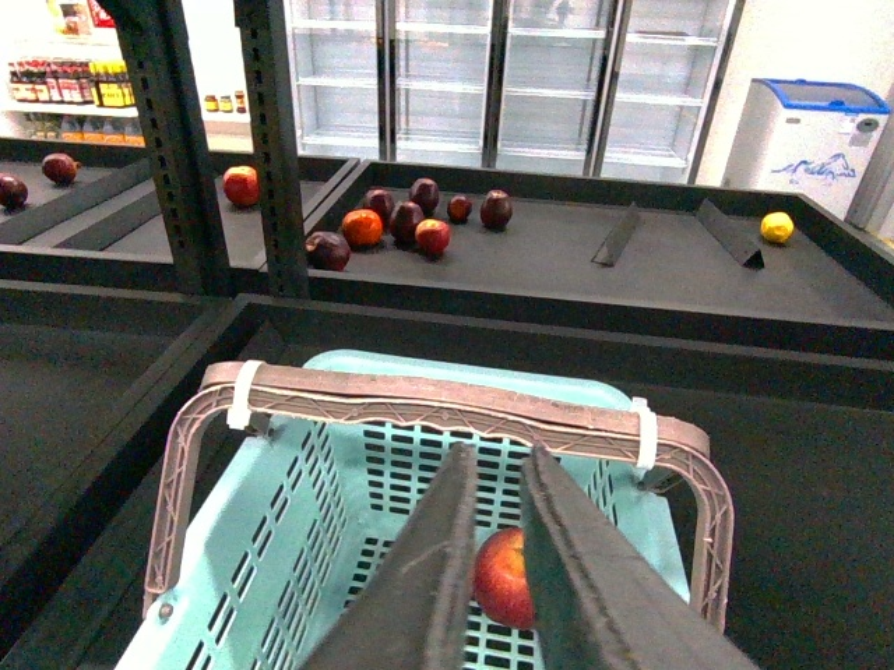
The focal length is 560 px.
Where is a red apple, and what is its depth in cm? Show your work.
Location: (433, 233)
Opposite edges: (426, 255), (437, 221)
Size in pixels = √((437 − 426)² + (255 − 221)²) = 36 px
Physical size ≈ 7.7 cm
Distance from the camera = focal length × physical size ÷ size in pixels = 560 × 7.7 ÷ 36 = 119.8 cm
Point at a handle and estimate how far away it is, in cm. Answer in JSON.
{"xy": [287, 391], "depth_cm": 28.9}
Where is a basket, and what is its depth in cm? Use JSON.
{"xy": [309, 508], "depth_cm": 47.0}
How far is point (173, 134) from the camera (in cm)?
76.4
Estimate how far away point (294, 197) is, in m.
0.828
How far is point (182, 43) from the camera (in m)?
0.737
